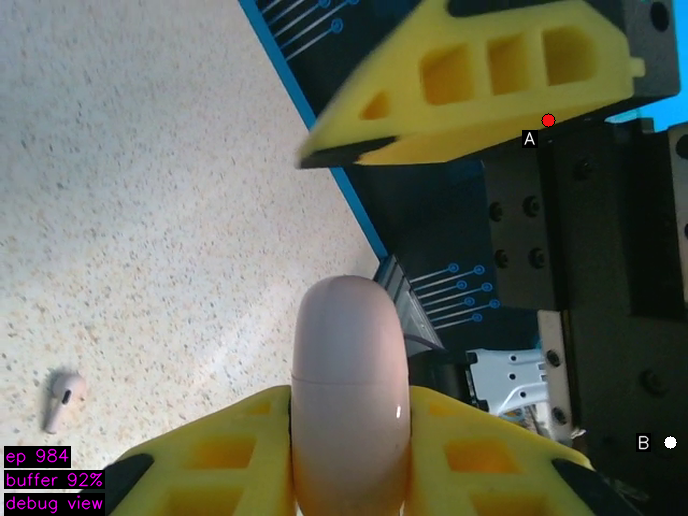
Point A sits 9.0 centimetres from the camera.
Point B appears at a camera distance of 10.2 centimetres.
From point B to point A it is 8.4 centimetres.
